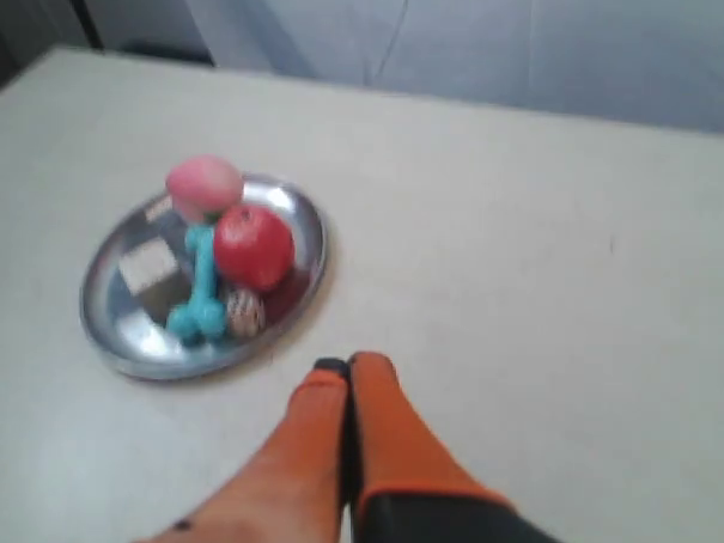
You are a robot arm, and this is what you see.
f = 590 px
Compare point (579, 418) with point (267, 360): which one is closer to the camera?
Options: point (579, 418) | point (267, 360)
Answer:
point (579, 418)
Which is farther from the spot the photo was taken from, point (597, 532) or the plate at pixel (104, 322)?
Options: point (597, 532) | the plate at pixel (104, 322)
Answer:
the plate at pixel (104, 322)
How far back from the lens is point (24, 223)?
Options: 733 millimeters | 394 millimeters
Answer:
733 millimeters
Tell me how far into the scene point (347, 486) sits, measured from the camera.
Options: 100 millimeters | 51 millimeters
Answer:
100 millimeters
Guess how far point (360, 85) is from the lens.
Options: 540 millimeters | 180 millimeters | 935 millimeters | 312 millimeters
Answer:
935 millimeters
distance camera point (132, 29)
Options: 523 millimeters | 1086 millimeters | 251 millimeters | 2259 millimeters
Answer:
1086 millimeters
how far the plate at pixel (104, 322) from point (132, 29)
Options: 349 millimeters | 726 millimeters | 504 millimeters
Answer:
726 millimeters
